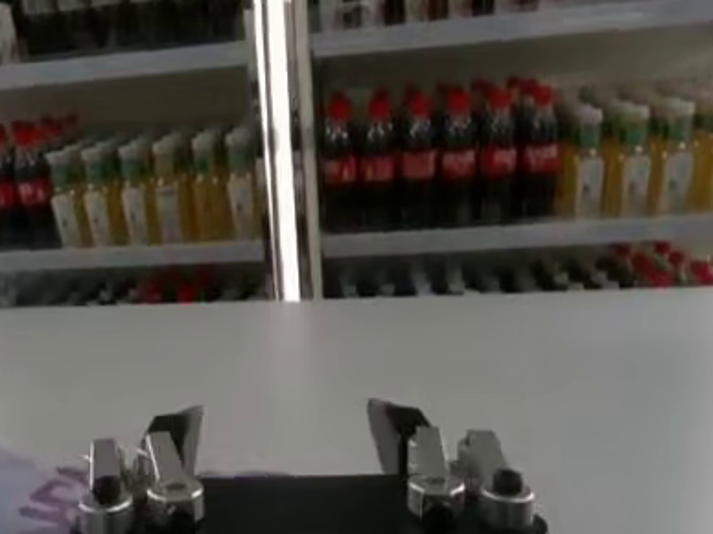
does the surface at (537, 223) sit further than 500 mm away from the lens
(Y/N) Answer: Y.
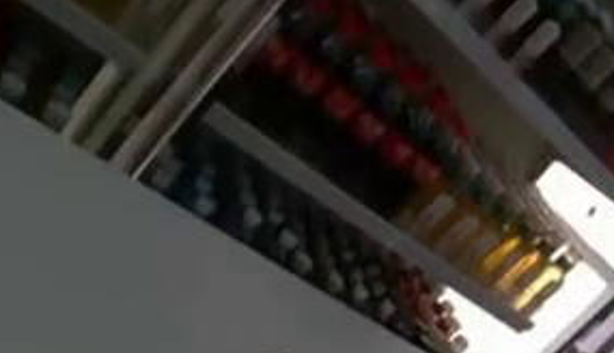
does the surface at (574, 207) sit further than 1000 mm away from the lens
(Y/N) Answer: Y.
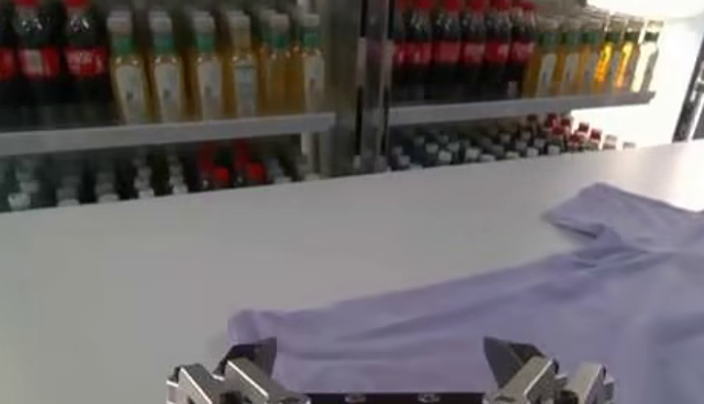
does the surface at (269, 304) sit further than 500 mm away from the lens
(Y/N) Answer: N.
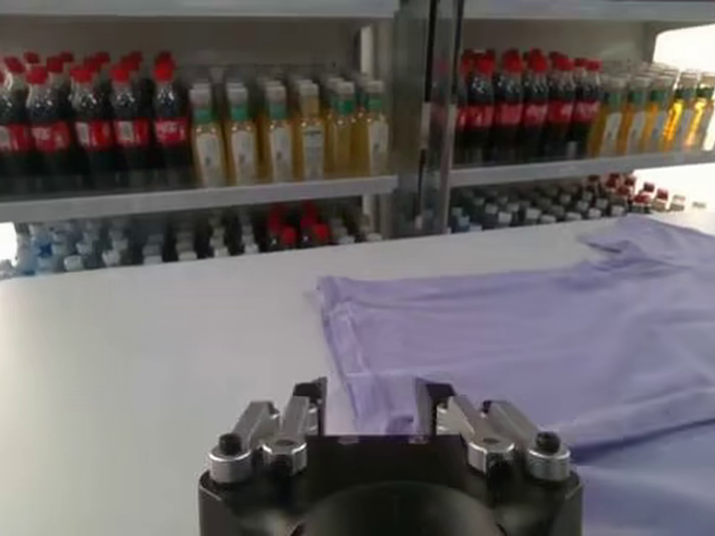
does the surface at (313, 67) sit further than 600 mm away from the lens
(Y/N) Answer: Y.
